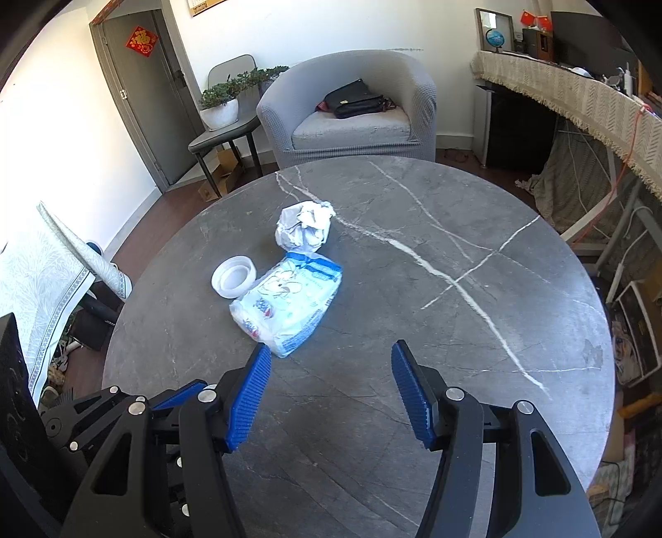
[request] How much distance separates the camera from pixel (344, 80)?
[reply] about 40.9 inches
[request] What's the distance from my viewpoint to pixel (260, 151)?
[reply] about 61.8 inches
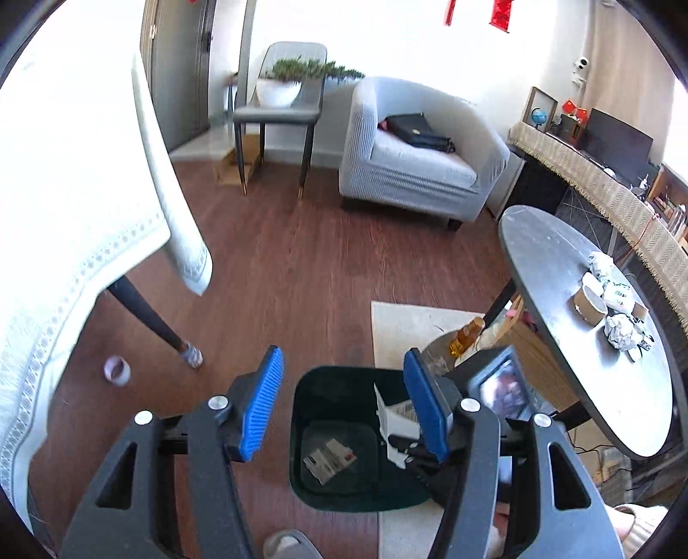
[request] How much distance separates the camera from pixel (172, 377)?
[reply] about 22.5 inches
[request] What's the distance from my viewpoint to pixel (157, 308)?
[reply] about 27.7 inches
